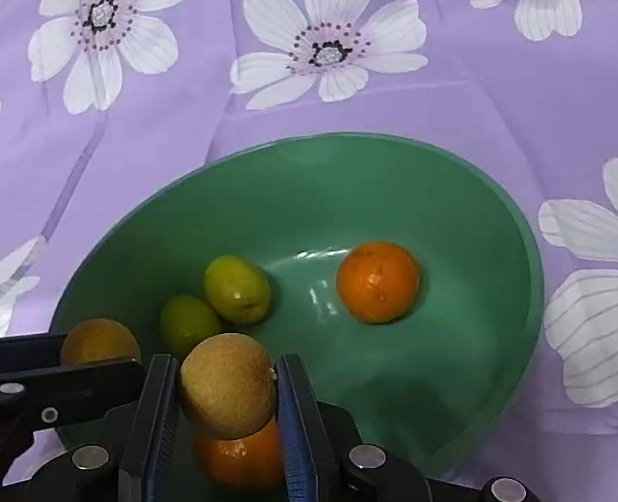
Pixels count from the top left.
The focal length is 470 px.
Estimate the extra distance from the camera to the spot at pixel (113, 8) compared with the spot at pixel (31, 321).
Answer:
25.2 cm.
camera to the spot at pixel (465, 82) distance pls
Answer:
43.5 cm.
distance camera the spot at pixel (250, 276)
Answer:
25.8 cm.
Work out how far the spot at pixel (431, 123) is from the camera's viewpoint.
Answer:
38.7 cm.
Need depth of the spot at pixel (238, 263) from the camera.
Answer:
26.3 cm.
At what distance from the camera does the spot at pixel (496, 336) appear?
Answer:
20.1 cm.
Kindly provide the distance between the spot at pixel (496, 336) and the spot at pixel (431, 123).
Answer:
23.7 cm.
